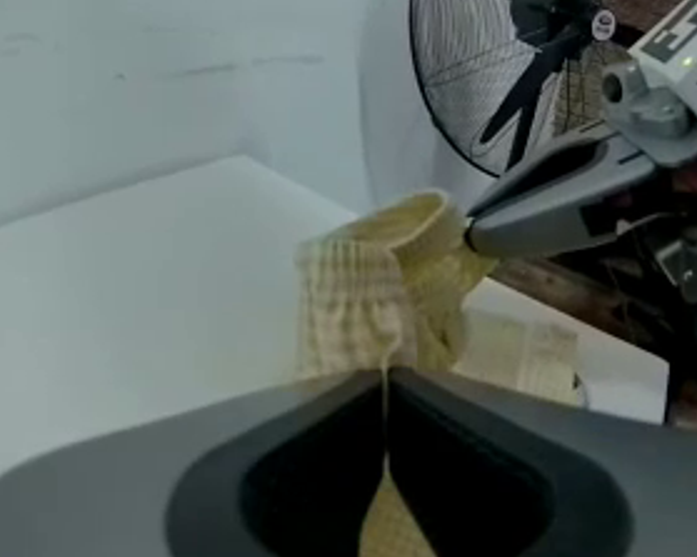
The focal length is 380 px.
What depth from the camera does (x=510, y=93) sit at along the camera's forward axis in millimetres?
688

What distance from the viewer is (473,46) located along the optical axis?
2.084 feet

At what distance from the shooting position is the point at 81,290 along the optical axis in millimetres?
322

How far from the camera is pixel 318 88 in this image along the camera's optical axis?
639 mm

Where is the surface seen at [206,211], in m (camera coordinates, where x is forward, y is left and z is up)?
(0.440, 0.174, 0.077)

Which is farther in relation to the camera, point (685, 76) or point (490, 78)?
point (490, 78)

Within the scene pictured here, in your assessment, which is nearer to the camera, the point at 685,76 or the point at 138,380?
the point at 685,76

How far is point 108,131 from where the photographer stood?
16.27 inches

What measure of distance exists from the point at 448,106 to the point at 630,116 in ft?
1.904

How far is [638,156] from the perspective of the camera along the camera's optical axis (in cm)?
15.0

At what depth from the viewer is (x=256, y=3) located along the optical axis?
463 mm

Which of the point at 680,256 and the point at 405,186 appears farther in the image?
the point at 405,186

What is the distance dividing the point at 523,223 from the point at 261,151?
53.1 cm

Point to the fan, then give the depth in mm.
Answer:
(553, 18), 579 mm

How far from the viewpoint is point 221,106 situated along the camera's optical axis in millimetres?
514

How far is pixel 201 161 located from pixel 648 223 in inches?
21.92

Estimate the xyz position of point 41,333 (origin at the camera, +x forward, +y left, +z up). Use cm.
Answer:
(28.0, 25.8, -5.8)

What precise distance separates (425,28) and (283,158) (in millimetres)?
357
